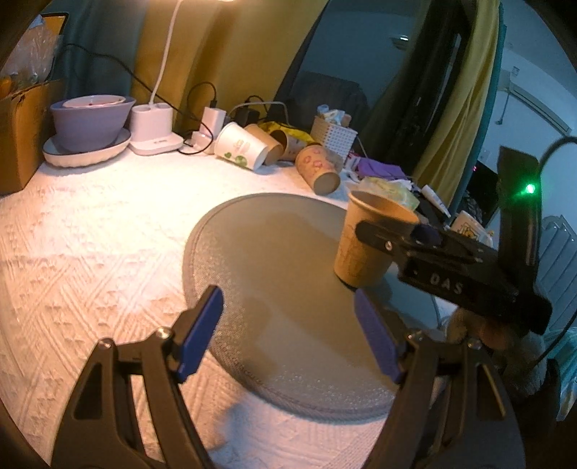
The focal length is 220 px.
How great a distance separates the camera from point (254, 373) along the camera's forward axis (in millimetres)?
121

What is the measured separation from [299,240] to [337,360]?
14.3cm

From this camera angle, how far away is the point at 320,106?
53.8cm

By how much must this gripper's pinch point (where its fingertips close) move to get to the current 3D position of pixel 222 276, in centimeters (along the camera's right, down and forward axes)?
(-5.4, 0.1, 4.7)

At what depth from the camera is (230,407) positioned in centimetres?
9.8

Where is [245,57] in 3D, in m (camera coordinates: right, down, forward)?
(-0.088, -0.368, 0.348)

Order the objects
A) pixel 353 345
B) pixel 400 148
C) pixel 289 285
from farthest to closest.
pixel 400 148 > pixel 289 285 > pixel 353 345

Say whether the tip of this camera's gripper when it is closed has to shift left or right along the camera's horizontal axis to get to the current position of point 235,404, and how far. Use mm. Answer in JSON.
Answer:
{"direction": "left", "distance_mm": 31}

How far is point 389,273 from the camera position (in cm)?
26.0

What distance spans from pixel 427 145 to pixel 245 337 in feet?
4.030

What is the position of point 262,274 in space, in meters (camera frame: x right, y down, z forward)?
(-0.022, 0.036, 0.195)

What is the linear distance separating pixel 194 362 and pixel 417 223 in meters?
0.211

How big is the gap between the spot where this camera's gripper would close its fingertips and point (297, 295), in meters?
0.061

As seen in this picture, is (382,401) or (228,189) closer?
(382,401)

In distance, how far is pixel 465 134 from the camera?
2.704 ft

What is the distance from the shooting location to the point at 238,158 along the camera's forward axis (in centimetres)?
36.4

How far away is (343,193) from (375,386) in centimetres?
37.7

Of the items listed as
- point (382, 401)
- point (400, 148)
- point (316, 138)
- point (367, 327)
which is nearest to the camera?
point (367, 327)

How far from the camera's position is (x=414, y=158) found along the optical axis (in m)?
1.002

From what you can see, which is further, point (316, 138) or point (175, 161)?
point (316, 138)

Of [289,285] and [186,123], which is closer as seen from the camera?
[289,285]

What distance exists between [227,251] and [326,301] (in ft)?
0.336

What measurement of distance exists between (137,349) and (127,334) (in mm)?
70

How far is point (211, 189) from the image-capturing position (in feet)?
0.946

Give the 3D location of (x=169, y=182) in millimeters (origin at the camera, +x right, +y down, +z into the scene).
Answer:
(-160, -70, 266)

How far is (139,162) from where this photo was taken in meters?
0.277

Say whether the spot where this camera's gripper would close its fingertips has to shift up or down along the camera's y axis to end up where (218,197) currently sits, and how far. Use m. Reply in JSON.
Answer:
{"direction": "up", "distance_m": 0.082}
